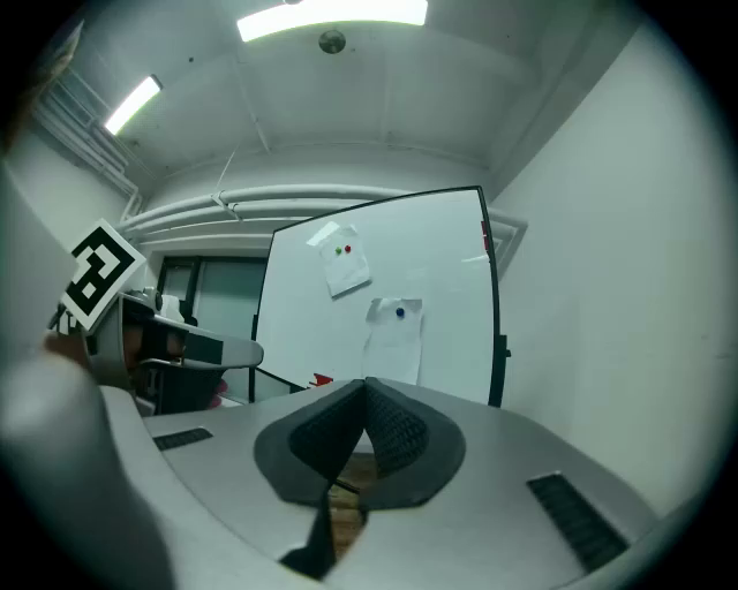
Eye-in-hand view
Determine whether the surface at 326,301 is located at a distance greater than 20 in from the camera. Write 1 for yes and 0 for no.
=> 1
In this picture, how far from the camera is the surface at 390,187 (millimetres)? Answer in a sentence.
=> The z-distance from the camera to the surface at 390,187 is 1730 mm.
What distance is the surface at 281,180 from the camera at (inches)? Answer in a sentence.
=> The z-distance from the camera to the surface at 281,180 is 67.6 in.
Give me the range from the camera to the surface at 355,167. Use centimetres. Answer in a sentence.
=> From the lens, the surface at 355,167 is about 174.6 cm away.
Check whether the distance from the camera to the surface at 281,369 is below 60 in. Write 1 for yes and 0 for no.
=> 1
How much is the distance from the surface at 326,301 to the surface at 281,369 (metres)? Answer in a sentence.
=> distance from the surface at 326,301 to the surface at 281,369 is roughly 0.436 m
